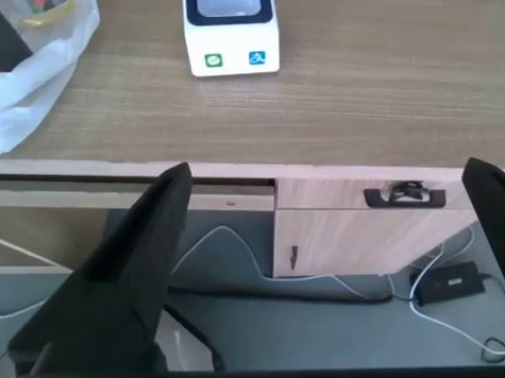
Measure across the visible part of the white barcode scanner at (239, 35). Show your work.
True size ≈ 9.1 cm
Edges: (186, 39), (279, 33)
Size in pixels = √((279 − 186)² + (39 − 33)²) = 93 px
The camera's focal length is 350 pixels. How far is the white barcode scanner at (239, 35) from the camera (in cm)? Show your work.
Distance = focal length × true size / size in pixels = 350 × 9.1 / 93 = 34.2 cm
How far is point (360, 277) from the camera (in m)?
1.002
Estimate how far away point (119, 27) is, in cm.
40.7
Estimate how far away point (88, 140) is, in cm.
33.6
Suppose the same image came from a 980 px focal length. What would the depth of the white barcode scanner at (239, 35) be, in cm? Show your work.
Distance = focal length × true size / size in pixels = 980 × 9.1 / 93 = 95.9 cm
